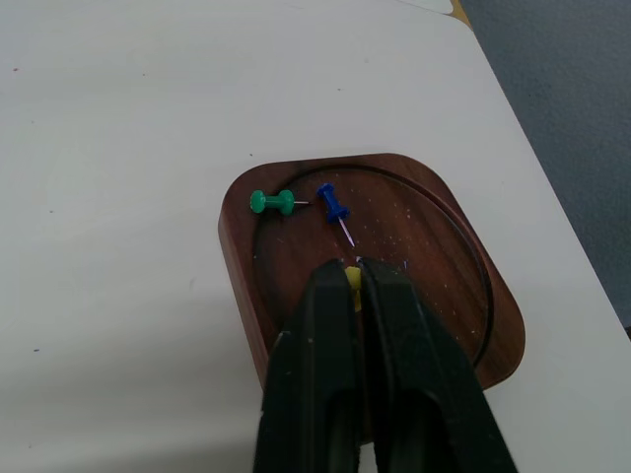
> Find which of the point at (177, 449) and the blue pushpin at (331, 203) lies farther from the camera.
the blue pushpin at (331, 203)
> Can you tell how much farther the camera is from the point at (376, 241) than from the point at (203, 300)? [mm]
21mm
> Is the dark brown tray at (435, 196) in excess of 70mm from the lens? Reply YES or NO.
YES
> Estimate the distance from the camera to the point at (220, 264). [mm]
136mm
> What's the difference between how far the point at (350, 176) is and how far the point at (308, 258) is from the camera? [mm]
26mm
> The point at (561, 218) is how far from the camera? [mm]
208mm
